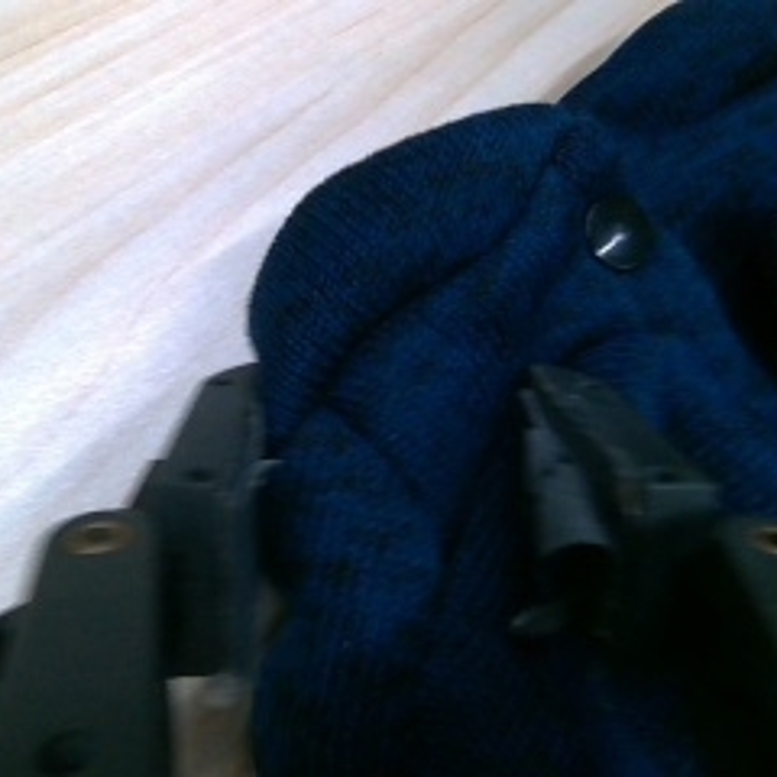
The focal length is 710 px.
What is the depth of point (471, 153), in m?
0.093
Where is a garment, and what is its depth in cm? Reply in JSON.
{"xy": [687, 341], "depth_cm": 9.9}
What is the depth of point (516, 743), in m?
0.077
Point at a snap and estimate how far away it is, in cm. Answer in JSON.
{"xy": [619, 234], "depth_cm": 10.0}
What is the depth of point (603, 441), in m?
0.077
